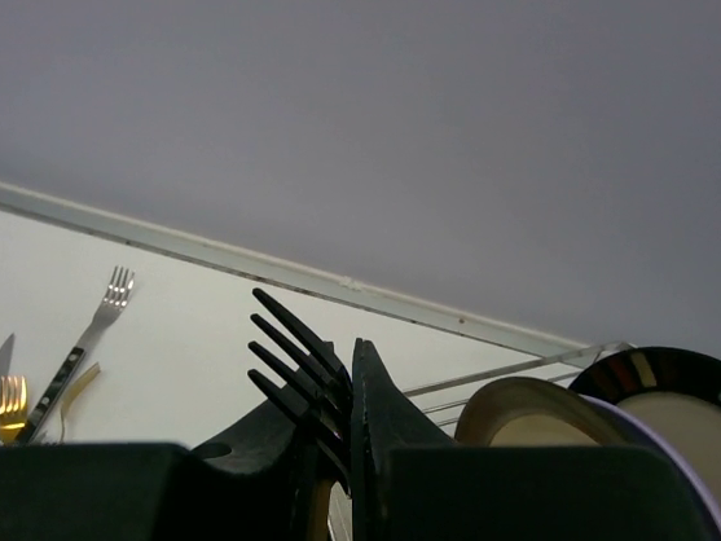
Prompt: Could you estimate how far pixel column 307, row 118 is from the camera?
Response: 18.6 inches

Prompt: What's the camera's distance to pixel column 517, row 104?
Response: 16.3 inches

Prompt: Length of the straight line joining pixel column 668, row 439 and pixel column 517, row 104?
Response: 10.7 inches

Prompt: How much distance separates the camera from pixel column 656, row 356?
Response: 13.8 inches

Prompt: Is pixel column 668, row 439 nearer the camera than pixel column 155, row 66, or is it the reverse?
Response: pixel column 668, row 439

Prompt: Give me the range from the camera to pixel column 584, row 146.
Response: 16.9 inches

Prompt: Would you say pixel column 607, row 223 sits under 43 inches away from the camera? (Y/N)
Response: Y

